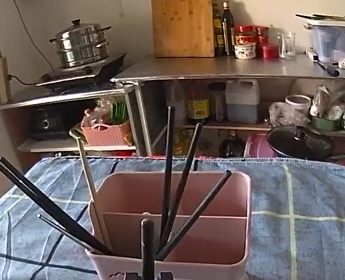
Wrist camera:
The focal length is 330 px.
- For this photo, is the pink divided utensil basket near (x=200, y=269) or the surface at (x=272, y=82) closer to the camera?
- the pink divided utensil basket near (x=200, y=269)
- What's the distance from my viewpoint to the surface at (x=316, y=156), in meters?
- 1.24 metres
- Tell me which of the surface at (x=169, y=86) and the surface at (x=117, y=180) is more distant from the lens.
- the surface at (x=169, y=86)
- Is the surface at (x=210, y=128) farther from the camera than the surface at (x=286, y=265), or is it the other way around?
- the surface at (x=210, y=128)
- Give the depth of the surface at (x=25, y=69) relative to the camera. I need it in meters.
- 1.66 metres
